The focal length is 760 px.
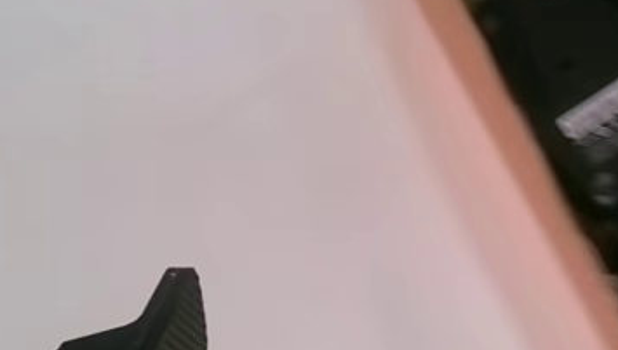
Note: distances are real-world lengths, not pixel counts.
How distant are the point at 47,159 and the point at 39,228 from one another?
0.092 ft

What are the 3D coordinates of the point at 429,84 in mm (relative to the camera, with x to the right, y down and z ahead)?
(51, -38, 322)

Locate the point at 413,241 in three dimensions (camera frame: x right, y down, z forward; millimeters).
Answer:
(41, 26, 291)

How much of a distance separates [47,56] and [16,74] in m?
0.01

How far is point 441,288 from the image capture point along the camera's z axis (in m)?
0.28

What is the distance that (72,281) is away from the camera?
0.911 ft

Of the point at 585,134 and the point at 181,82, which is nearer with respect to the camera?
the point at 585,134

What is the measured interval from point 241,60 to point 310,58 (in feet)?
0.09

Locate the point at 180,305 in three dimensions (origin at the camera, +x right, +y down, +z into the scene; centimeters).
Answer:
(-2.2, 2.3, 13.3)

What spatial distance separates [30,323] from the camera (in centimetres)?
27.0

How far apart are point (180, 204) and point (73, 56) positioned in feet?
0.25

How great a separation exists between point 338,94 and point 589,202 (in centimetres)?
11.2

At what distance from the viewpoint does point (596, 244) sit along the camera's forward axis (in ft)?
0.88

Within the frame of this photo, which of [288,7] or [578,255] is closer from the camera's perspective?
[578,255]

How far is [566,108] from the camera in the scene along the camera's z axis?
25.9 cm

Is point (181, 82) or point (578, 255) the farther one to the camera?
point (181, 82)

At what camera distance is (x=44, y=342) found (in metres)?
0.27

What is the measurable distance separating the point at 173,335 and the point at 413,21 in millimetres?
238

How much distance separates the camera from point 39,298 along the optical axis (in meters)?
0.27

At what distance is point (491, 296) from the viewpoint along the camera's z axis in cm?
28.3

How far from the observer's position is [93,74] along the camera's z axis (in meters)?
0.31
